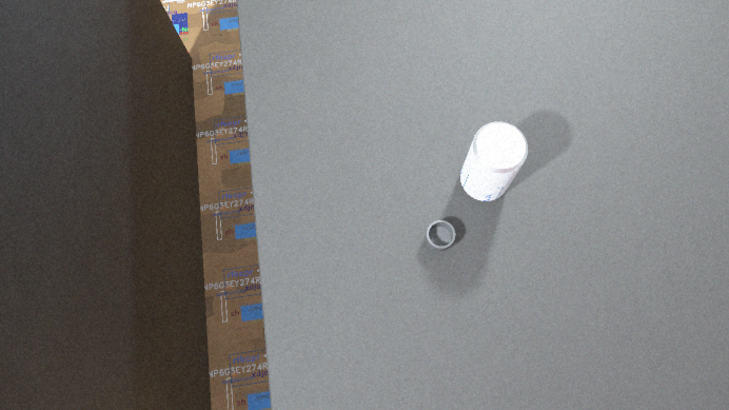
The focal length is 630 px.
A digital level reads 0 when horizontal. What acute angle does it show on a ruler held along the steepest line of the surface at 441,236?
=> 0 deg.
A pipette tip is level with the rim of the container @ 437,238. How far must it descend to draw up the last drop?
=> 1.8cm.
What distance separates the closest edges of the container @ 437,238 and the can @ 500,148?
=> 5.4cm.
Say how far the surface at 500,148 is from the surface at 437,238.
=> 15.7cm.
